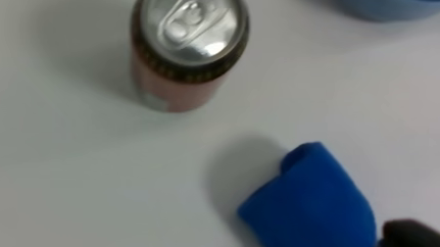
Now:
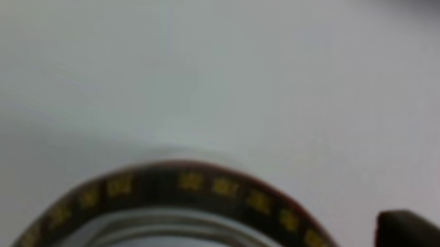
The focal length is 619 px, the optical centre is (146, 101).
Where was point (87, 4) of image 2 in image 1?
out of view
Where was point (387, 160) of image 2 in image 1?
[265, 55]
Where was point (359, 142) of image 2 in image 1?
[256, 45]
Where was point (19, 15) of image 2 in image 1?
out of view
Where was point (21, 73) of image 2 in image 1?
out of view
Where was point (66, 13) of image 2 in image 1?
out of view
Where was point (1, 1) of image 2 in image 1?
out of view
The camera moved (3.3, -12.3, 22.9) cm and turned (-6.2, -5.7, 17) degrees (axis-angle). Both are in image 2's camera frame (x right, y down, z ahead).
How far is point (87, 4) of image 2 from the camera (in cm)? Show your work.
Same point in image 1: out of view, so can't triangulate
Depth ≈ 19.9 cm
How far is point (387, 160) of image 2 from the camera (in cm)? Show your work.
Same point in image 1: (265, 55)
Lens distortion: small
Corrected for the turn = (265, 55) rotated by (6.2, 5.7, -17) degrees = (302, -58)
Shift in y = -58 − 160 = -218 px
Pixels from centre = -58 − 101 = -159 px
Depth = (focal length × move down − pixels from centre × move ahead) ÷ shift = (619 × (-12.3) − (-159) × 22.9) ÷ (-218) = (-7613.7 − (-3641.1)) ÷ (-218) = -3972.6 ÷ (-218) = 18.2 cm
